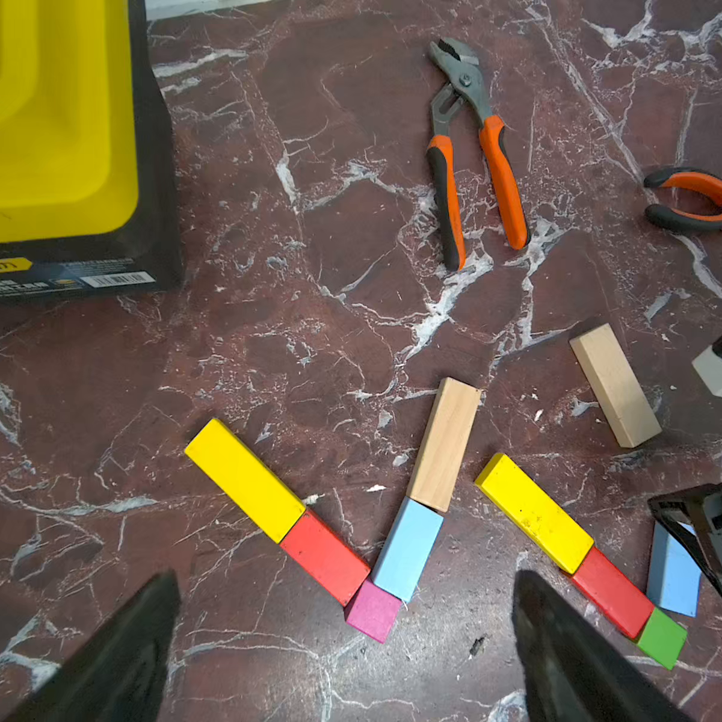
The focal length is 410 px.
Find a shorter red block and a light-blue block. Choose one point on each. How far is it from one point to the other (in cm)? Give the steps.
Shorter red block: pixel (598, 577), depth ≈ 29.9 cm
Light-blue block: pixel (414, 532), depth ≈ 29.1 cm
Difference in the image plane ≈ 14.2 cm
Depth difference = 29.9 - 29.1 = 0.8 cm
Straight-line distance = √(difference in the image plane² + depth difference²) = √(14.2² + 0.8²) = 14.2 cm
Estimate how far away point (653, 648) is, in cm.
29.4
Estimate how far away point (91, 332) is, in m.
0.31
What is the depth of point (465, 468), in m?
0.32
